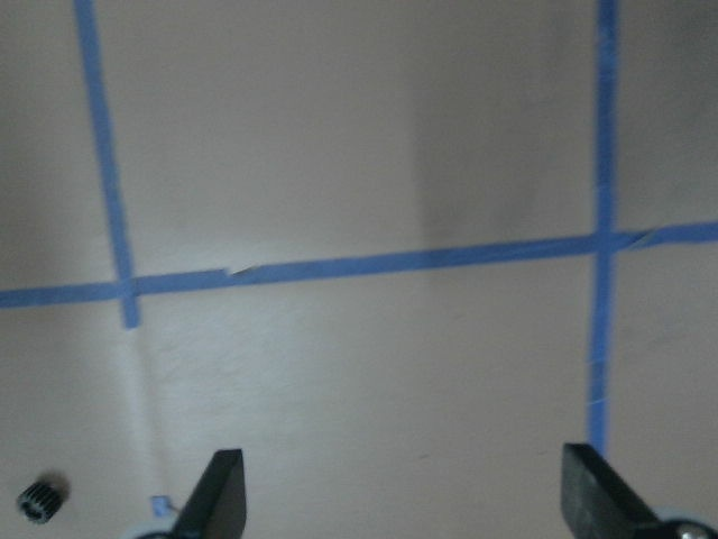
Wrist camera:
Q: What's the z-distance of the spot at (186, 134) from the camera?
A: 25.9 cm
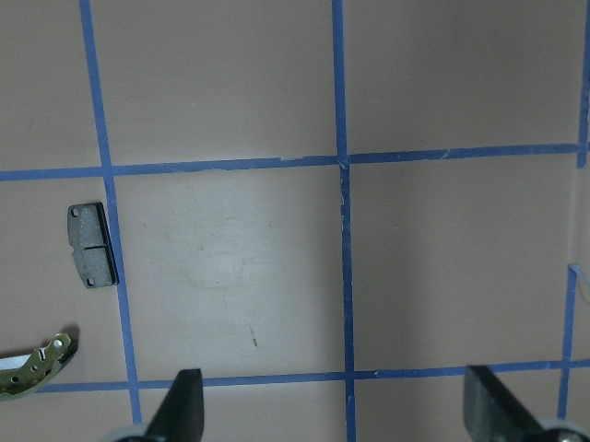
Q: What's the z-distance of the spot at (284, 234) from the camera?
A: 44.8 cm
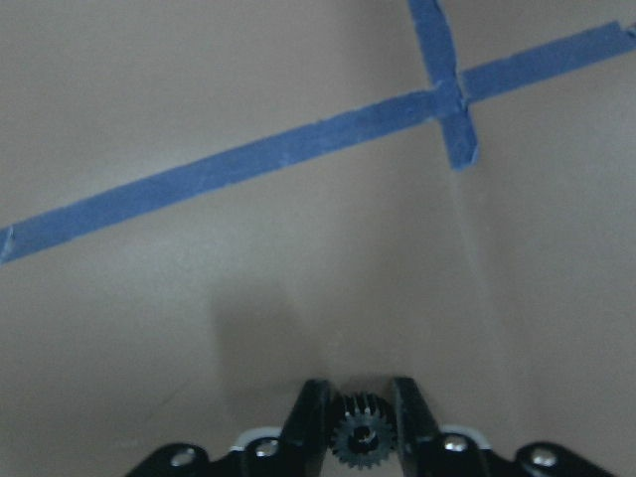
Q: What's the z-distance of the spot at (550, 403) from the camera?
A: 15.7 cm
